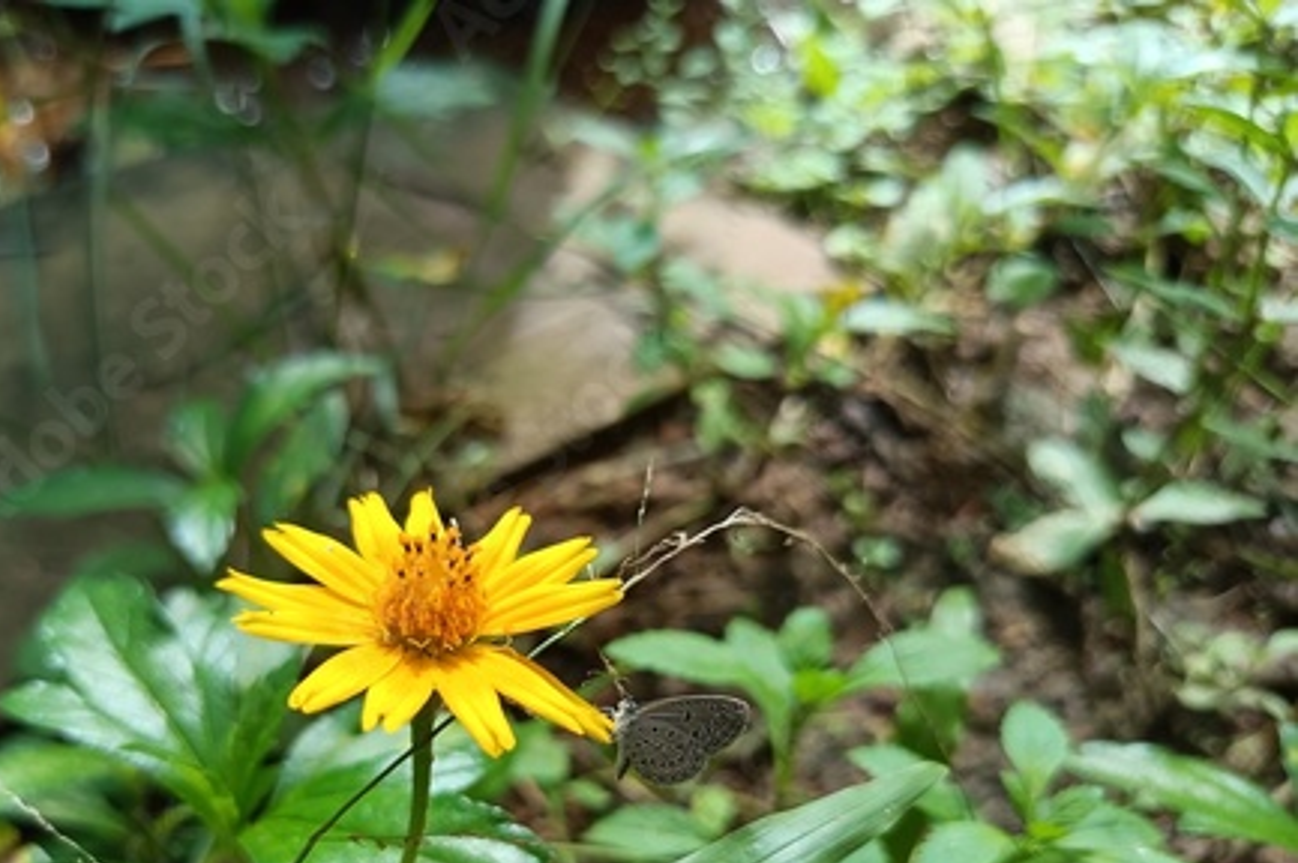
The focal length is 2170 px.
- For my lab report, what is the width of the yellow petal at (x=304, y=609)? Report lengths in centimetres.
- 0.4 cm
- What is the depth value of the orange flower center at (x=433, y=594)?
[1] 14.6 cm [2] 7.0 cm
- 1
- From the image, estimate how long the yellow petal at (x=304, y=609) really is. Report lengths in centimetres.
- 1.1 cm
